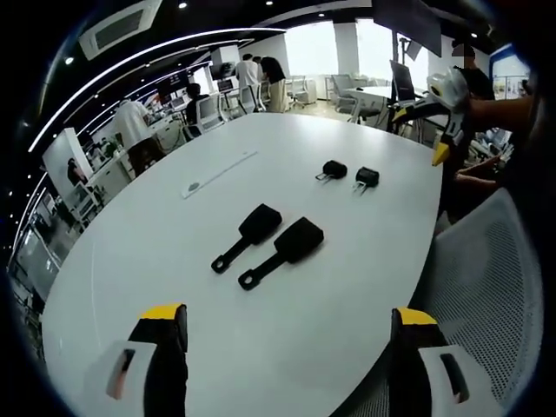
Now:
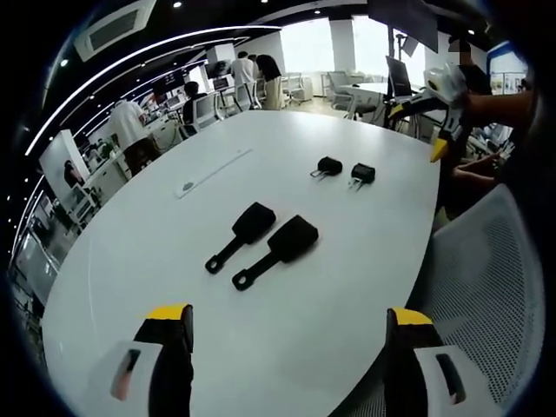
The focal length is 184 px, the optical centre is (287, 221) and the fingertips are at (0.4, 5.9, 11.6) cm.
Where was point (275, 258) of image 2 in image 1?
[281, 259]
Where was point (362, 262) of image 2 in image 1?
[366, 264]
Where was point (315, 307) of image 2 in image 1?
[320, 307]
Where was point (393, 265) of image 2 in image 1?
[395, 267]
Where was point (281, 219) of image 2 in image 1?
[287, 220]
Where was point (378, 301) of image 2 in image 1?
[381, 302]
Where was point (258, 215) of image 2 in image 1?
[264, 216]
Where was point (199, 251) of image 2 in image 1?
[204, 251]
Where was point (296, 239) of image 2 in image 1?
[302, 240]
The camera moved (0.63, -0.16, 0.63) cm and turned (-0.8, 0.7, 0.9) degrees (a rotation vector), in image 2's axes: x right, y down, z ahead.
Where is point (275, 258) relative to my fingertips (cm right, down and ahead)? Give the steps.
Match in image 1: (281, 259)
Lens distortion: small
Without the rotation = (281, 259) rotated by (0.8, -0.7, -0.9) degrees = (279, 256)
Parallax in x = 279 - 275 = 4 px, too small to triangulate
Depth ≈ 28.8 cm
Right of the camera = (x - centre x) × depth / focal length = (275 - 287) × 28.8 / 184 = -1.9 cm
Down from the camera = (y - centre y) × depth / focal length = (258 - 221) × 28.8 / 184 = 5.8 cm
From the fingertips = (right, down, depth) - fingertips = (-1.9, 5.8, 28.8) - (0.4, 5.9, 11.6) = (-2.3, -0.1, 17.2) cm
Is that point where the fingertips would close? no
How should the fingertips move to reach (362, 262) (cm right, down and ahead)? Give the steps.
Match in image 1: (366, 264)
Lens distortion: small
Without the rotation = (366, 264) rotated by (0.8, -0.7, -0.9) degrees = (364, 260)
Parallax in x = 364 - 362 = 2 px, too small to triangulate
Depth ≈ 26.4 cm
Right of the camera ≈ 11.7 cm
Down from the camera ≈ 6.4 cm
From the fingertips = (right, down, depth) - fingertips = (11.7, 6.4, 26.4) - (0.4, 5.9, 11.6) = (11.3, 0.5, 14.8) cm
Is that point where the fingertips would close? no
